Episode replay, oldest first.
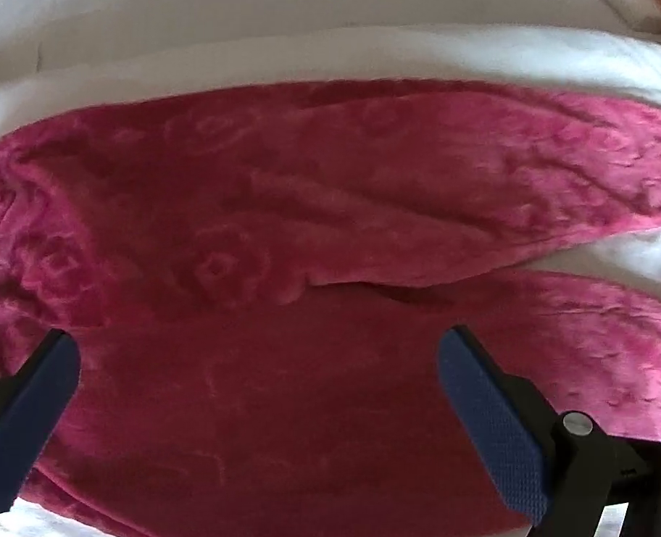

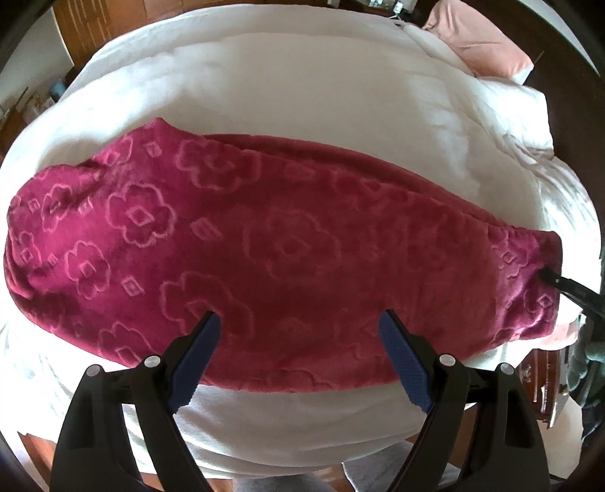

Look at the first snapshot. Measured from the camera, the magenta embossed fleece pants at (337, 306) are 0.354 metres away.
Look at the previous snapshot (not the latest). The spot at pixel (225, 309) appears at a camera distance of 0.339 metres.
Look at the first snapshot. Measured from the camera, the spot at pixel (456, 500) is 0.325 metres away.
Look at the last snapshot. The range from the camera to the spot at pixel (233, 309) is 0.209 metres.
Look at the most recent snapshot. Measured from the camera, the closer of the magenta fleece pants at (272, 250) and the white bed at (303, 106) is the magenta fleece pants.
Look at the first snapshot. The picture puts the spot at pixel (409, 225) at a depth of 0.381 metres.
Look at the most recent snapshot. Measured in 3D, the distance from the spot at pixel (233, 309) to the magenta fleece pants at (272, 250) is 0.068 metres.
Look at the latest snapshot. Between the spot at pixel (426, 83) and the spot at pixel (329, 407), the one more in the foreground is the spot at pixel (329, 407).
